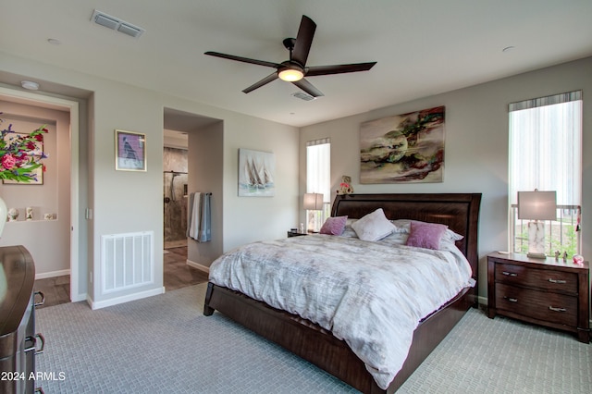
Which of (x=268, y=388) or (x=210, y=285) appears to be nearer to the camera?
(x=268, y=388)

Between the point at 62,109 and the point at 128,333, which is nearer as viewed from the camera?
the point at 128,333

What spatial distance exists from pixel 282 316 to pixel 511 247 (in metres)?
3.01

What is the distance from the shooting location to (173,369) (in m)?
2.31

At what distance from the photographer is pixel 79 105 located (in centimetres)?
383

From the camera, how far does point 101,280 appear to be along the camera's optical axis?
142 inches

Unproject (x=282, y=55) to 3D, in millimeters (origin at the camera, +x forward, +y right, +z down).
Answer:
(3041, -143, -1513)

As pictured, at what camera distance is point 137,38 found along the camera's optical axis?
269 cm

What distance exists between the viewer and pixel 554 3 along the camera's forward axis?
2.21 m

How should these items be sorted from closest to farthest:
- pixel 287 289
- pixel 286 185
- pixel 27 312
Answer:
pixel 27 312, pixel 287 289, pixel 286 185

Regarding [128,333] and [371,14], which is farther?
[128,333]

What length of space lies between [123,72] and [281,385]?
3750mm

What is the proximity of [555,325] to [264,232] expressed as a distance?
4232mm

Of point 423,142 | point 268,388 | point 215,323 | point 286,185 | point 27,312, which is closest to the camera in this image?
point 27,312

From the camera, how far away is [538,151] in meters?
3.38

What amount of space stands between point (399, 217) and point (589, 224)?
204 cm

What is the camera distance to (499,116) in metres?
3.64

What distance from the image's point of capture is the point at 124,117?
149 inches

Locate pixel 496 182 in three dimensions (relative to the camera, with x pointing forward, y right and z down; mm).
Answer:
(3662, 2570, -184)

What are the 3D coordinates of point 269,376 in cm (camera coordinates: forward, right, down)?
(224, -21, 141)

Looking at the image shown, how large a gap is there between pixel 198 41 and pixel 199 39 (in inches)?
1.5

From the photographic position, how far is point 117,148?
3.70 m

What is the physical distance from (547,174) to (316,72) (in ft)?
9.69
